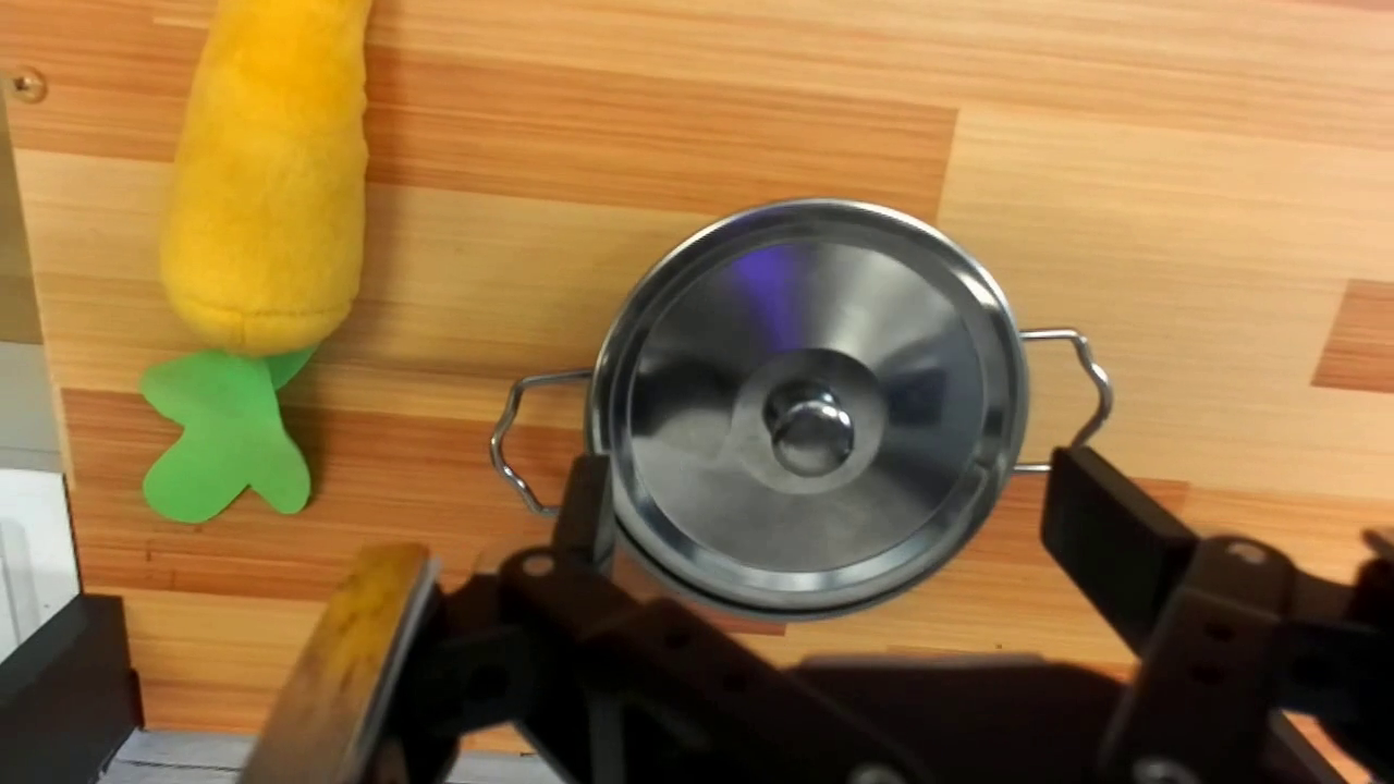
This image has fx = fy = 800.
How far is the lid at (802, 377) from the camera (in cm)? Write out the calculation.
Actual size ≈ 10.2 cm
Edges: (757, 207), (863, 608)
Size in pixels = sqrt((863 - 757)^2 + (608 - 207)^2) = 415 px
Depth = focal length * actual size / size in pixels = 800 * 10.2 / 415 = 19.7 cm
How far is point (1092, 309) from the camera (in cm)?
22.1
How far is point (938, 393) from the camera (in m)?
0.19
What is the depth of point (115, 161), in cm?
19.6
